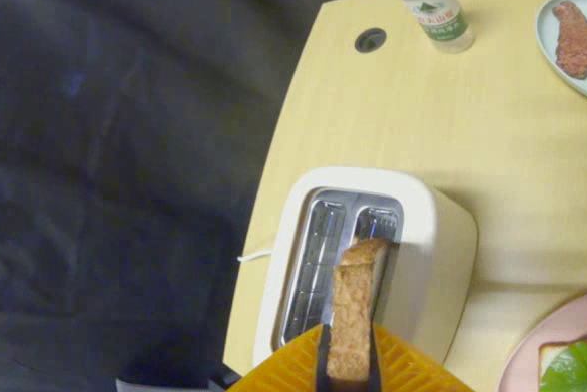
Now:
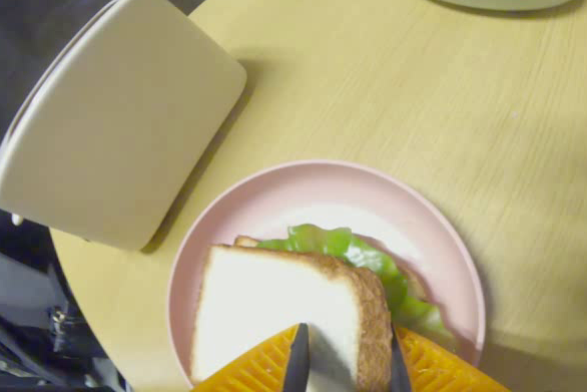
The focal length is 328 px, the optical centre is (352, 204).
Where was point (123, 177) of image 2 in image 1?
[441, 347]
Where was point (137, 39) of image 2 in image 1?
[448, 237]
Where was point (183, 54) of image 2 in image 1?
[463, 226]
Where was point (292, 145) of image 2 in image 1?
[556, 270]
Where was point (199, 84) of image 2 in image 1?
[469, 242]
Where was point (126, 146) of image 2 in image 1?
[445, 325]
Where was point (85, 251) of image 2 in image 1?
hidden
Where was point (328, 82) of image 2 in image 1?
[556, 206]
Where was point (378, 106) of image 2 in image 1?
out of view
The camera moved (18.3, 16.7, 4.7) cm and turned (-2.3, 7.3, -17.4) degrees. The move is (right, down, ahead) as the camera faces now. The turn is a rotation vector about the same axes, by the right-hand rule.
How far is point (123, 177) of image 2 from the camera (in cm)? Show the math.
In image 1: (441, 347)
Lens distortion: too large to triangulate
Depth by eye ≈ 21.7 cm
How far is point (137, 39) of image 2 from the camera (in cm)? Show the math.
In image 1: (448, 237)
Lens distortion: too large to triangulate
Depth by eye ≈ 17.1 cm
